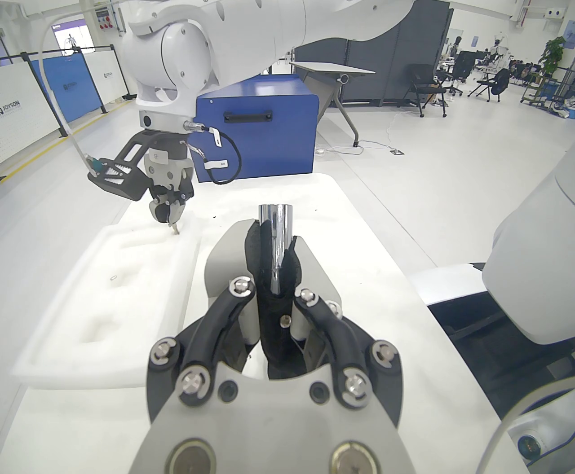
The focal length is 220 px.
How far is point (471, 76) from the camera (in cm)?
485.7
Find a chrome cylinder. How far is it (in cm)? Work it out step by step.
Pixel: (276, 225)
Endpoints: (275, 204), (275, 294)
Size in pixels = 294 − 204 = 90 px
Physical size ≈ 4.9 cm
Distance = focal length × physical size / size in pixels = 220 × 4.9 / 90 = 12.0 cm
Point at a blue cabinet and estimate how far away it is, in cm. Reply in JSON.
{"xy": [265, 130], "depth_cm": 64.3}
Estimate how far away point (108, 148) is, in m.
2.66
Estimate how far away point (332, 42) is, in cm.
314.8
